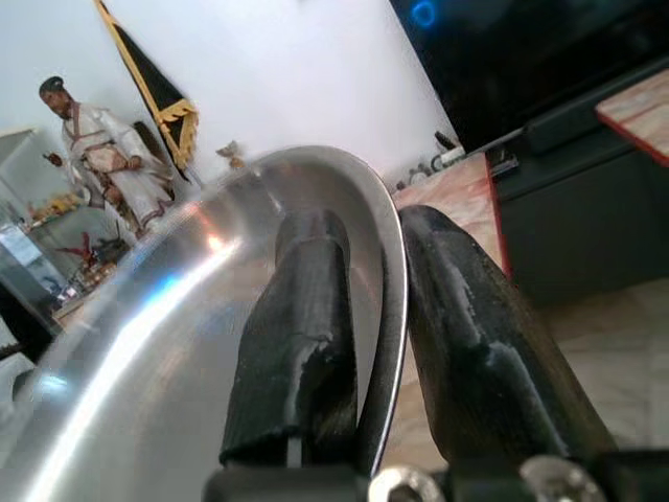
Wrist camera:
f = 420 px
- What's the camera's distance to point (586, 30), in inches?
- Point (586, 30) sits about 36.2 in away.
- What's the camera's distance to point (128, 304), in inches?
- Point (128, 304) sits about 8.1 in away.
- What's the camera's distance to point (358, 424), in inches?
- Point (358, 424) sits about 2.6 in away.
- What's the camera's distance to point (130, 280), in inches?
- Point (130, 280) sits about 8.2 in away.
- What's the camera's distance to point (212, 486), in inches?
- Point (212, 486) sits about 2.1 in away.
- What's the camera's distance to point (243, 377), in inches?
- Point (243, 377) sits about 2.5 in away.
